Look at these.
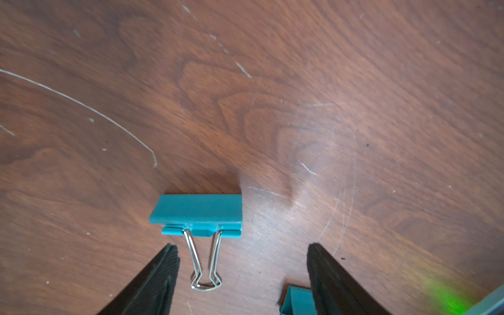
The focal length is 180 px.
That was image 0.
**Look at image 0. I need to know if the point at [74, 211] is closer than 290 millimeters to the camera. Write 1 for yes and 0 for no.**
1

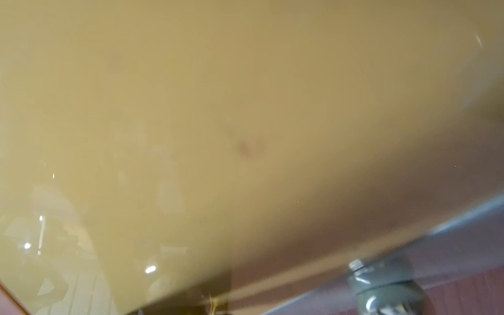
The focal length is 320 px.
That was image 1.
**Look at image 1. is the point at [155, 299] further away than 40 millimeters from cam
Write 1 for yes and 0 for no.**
1

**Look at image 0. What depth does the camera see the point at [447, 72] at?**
92 millimeters.

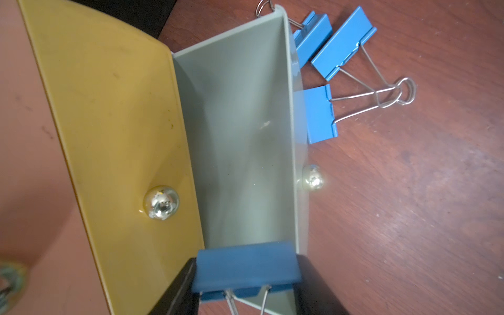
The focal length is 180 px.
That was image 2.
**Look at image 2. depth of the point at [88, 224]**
87 millimeters.

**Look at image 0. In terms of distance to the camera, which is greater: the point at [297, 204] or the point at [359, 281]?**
The point at [359, 281].

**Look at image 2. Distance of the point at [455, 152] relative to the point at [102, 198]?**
265 millimeters.

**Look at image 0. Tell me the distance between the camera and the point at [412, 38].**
87 millimeters.

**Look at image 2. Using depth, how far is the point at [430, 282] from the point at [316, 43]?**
255 millimeters.

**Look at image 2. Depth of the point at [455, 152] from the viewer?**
153 millimeters.

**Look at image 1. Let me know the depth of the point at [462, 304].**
163 millimeters.

